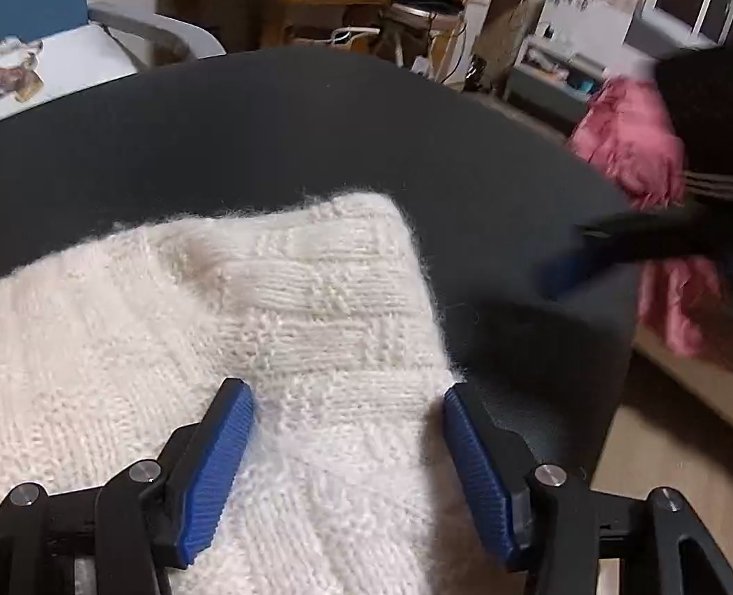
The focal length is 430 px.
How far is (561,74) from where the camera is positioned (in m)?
2.096

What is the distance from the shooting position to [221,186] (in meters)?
0.290

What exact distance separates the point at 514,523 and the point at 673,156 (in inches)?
35.68

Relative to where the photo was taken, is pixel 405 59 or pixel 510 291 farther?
pixel 405 59

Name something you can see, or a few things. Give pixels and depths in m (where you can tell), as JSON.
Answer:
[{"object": "round black table", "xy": [231, 138], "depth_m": 0.339}, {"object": "cream knitted sweater", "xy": [113, 347]}, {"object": "pink bedspread", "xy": [632, 138], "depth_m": 0.746}]

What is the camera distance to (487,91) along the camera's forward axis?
239.7 cm

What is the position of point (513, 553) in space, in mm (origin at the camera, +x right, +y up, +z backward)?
(27, -46, -64)

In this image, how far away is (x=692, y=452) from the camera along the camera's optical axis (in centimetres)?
86.9

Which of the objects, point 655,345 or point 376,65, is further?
point 655,345

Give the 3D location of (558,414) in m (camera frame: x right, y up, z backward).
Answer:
(0.107, -0.066, -0.217)

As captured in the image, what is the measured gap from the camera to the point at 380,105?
17.93 inches

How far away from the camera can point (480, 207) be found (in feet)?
1.126

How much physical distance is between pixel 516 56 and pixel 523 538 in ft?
9.266

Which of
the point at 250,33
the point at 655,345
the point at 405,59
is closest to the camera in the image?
the point at 655,345

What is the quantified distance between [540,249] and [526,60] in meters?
2.447

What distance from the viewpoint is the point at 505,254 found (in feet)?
1.006

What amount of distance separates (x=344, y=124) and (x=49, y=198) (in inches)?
10.93

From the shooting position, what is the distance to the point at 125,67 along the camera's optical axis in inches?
24.82
